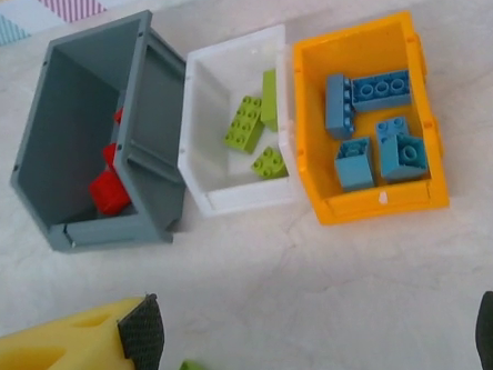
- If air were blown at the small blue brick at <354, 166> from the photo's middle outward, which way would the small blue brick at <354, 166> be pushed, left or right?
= right
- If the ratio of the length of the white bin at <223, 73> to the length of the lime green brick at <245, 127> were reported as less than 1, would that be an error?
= yes
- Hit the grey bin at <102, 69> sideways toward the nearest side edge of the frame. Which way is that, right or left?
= left
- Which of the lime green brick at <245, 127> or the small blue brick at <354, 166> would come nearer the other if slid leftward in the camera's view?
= the small blue brick
